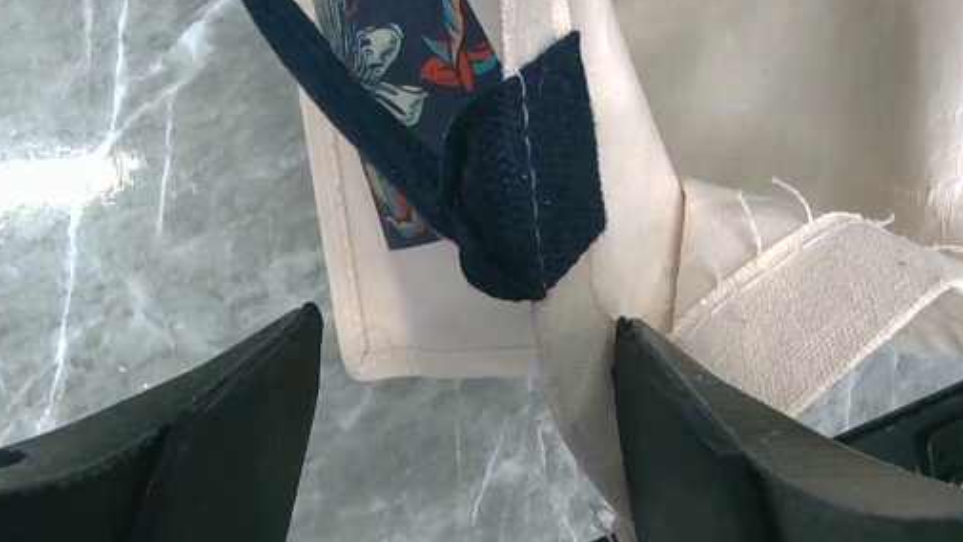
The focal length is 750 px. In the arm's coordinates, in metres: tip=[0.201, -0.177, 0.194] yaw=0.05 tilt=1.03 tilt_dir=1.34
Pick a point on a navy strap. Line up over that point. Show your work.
Navy strap: at (512, 193)
Going straight down, the gripper lands at: (465, 330)
Offset right in the image ≈ -0.010 m (measured in the arm's xy plane; from this camera angle, the point appears right of the landing spot)
Offset up in the image ≈ 0.022 m
Image right, in the arm's axes = (cos(yaw), sin(yaw)) = (cos(0.05), sin(0.05)) = (0.999, 0.050)
Image up, in the arm's axes = (-sin(yaw), cos(yaw)) = (-0.050, 0.999)
Move = offset right × image right + offset up × image up = -0.010 × (0.999, 0.050) + 0.022 × (-0.050, 0.999) = (-0.011, 0.021) m
Goal = tip + move = (0.201, -0.177) + (-0.011, 0.021) = (0.190, -0.156) m
Distance to move = √((-0.011)² + 0.021²) = 0.024 m
Lined up already (within 0.02 m)? 0.024 ≥ 0.02, so no
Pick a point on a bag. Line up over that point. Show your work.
Bag: at (834, 159)
Going straight down, the gripper lands at: (465, 330)
Offset right in the image ≈ 0.131 m
Offset up in the image ≈ 0.052 m
Image right, in the arm's axes = (cos(yaw), sin(yaw)) = (cos(0.05), sin(0.05)) = (0.999, 0.050)
Image up, in the arm's axes = (-sin(yaw), cos(yaw)) = (-0.050, 0.999)
Move = offset right × image right + offset up × image up = 0.131 × (0.999, 0.050) + 0.052 × (-0.050, 0.999) = (0.128, 0.058) m
Goal = tip + move = (0.201, -0.177) + (0.128, 0.058) = (0.329, -0.119) m
Distance to move = √(0.128² + 0.058²) = 0.141 m
Lined up already (within 0.02 m)? 0.141 ≥ 0.02, so no
